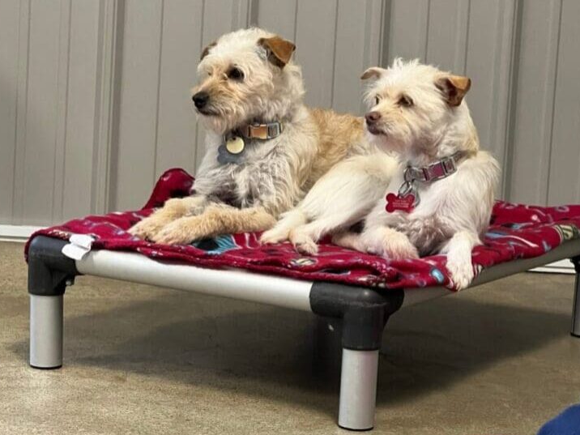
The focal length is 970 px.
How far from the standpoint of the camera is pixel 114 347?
3011mm

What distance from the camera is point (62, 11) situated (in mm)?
4718

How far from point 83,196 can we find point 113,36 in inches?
31.6

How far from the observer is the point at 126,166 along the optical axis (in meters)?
4.80

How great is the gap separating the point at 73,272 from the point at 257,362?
0.64 meters

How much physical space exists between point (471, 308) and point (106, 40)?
86.1 inches

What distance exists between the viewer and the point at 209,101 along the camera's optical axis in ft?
9.65

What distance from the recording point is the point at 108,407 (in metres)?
2.45

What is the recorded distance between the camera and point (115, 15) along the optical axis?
15.3ft

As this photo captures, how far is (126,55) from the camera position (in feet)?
15.5

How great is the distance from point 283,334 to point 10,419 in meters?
1.20

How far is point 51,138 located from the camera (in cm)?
480

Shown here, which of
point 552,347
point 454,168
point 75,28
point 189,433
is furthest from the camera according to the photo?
point 75,28

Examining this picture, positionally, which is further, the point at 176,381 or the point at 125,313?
the point at 125,313

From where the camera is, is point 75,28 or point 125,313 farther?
point 75,28

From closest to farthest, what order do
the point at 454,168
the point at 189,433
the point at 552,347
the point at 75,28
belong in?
1. the point at 189,433
2. the point at 454,168
3. the point at 552,347
4. the point at 75,28

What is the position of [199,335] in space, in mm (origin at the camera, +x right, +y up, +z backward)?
(-303, -397, -3251)

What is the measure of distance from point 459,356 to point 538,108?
6.21 feet

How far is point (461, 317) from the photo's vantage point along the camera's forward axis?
3682 millimetres

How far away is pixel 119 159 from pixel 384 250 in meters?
2.50

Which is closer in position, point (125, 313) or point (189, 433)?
point (189, 433)

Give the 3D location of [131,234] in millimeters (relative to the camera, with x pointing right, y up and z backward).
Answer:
(-450, -48, -2750)

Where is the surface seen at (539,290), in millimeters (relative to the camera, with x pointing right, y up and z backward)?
(1093, -319, -4239)
